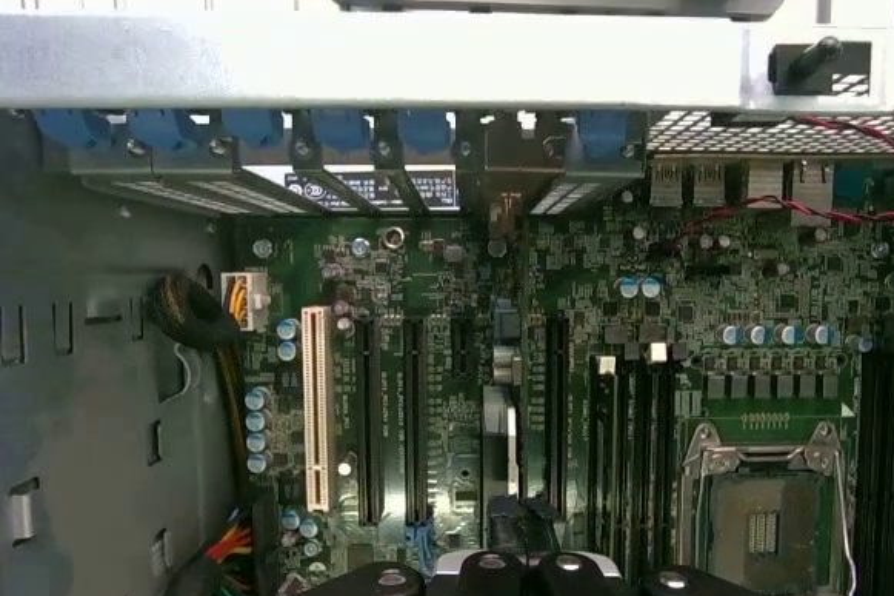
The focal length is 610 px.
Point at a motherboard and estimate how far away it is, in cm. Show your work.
Location: (620, 364)
Edges: (246, 406), (863, 397)
Apparent size = √((863 − 246)² + (406 − 397)²) = 617 px
Real size ≈ 27.3 cm
Distance from the camera = focal length × real size ÷ apparent size = 610 × 27.3 ÷ 617 = 27.0 cm
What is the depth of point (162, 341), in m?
0.21
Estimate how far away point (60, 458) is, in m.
0.16
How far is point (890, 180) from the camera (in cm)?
25.7
